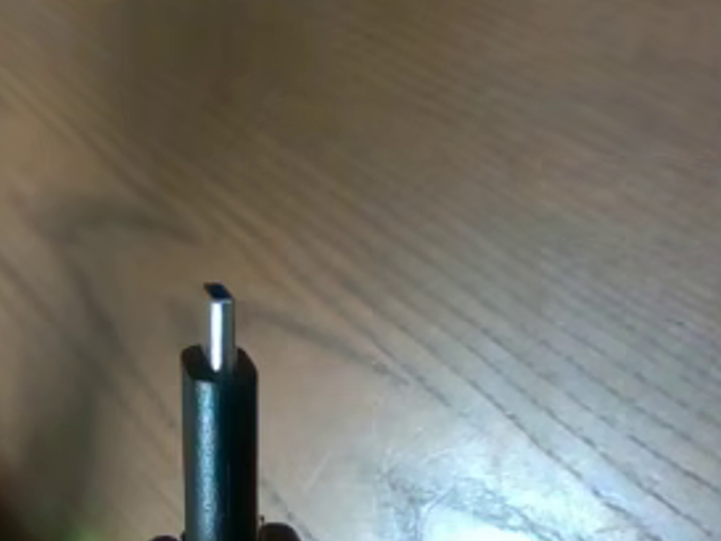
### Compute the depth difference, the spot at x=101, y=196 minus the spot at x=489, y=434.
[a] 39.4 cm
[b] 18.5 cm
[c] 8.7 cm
[c] 8.7 cm

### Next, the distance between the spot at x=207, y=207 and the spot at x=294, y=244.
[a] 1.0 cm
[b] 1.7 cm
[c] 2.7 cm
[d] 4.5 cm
[d] 4.5 cm

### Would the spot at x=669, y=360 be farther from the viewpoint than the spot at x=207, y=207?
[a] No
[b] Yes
[a] No

